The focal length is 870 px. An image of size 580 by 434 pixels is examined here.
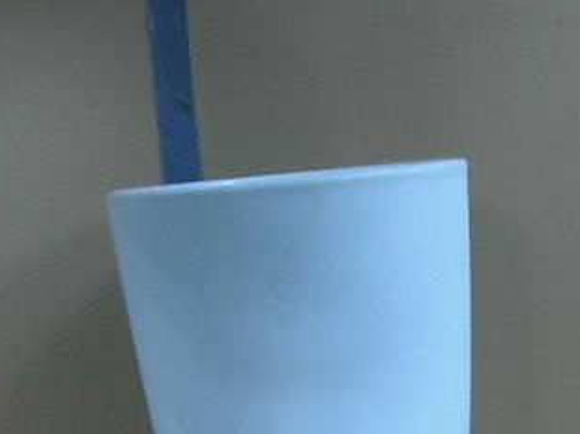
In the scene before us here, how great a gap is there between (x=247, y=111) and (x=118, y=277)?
0.181 feet

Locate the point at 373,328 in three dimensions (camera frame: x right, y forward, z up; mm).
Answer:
(15, 159, -21)

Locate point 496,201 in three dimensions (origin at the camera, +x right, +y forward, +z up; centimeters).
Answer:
(5.7, 23.8, 0.5)

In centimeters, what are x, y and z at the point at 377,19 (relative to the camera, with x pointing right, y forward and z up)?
(2.4, 23.8, 5.3)

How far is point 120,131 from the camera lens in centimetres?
23.2

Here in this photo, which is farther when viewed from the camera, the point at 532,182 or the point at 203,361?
the point at 532,182

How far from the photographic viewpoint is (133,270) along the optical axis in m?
0.174

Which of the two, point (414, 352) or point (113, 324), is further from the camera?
point (113, 324)

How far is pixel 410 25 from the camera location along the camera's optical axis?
0.238m

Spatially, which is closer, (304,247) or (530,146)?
(304,247)

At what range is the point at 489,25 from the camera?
0.787ft

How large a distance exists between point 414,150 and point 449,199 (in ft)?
0.221

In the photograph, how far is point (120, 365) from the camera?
0.230 m

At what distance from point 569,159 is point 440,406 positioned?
0.327ft

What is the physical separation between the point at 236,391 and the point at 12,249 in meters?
0.093

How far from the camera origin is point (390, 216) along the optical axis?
0.519 feet

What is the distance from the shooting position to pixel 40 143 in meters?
0.231

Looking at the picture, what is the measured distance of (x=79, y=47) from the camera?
23.2 cm

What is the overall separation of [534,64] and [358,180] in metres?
0.107

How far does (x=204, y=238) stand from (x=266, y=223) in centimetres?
1.2

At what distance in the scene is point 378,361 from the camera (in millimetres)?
161
